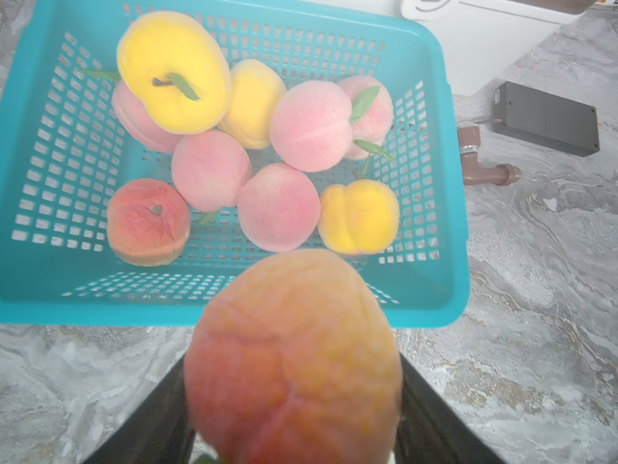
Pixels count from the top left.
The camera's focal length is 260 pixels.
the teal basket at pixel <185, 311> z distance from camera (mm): 170
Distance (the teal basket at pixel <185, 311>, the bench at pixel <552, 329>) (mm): 423
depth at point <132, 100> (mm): 216
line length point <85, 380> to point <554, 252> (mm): 559
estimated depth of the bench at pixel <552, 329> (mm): 343
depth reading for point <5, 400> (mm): 223
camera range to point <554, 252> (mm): 364
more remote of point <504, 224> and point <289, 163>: point <504, 224>
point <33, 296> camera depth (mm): 159
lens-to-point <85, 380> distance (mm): 238
